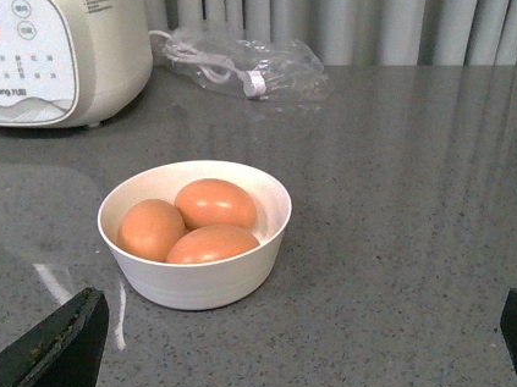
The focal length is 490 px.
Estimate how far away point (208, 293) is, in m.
0.269
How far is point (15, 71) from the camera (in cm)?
44.6
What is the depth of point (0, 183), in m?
0.423
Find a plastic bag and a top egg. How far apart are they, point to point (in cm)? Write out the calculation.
Plastic bag: at (278, 71), depth ≈ 59.3 cm
Top egg: at (208, 202), depth ≈ 31.5 cm
Difference in the image plane ≈ 16.4 cm
Depth difference = 59.3 − 31.5 = 27.8 cm
Distance = √(difference in the image plane² + depth difference²) = √(16.4² + 27.8²) = 32.3 cm
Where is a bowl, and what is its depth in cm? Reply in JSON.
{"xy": [191, 287], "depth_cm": 26.3}
